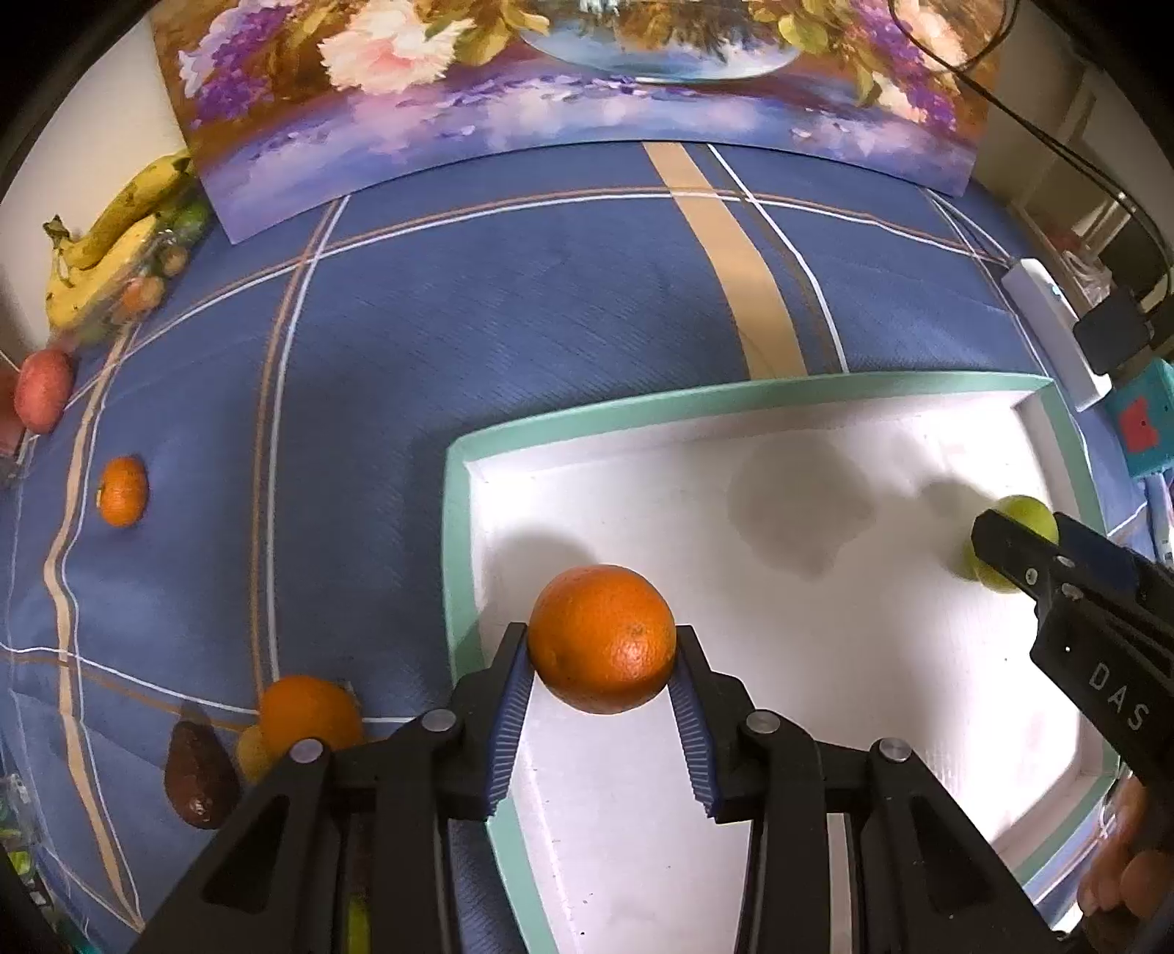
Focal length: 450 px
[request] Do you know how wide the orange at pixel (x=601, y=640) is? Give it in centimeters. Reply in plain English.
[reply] The orange at pixel (x=601, y=640) is roughly 3.4 centimeters across.
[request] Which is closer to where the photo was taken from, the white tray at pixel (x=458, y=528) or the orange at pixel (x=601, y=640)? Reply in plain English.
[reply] Weighing the white tray at pixel (x=458, y=528) against the orange at pixel (x=601, y=640) for camera distance, the nearer is the orange.
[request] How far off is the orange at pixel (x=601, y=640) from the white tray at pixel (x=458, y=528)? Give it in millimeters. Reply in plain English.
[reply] The straight-line distance between the white tray at pixel (x=458, y=528) and the orange at pixel (x=601, y=640) is 51 millimeters.
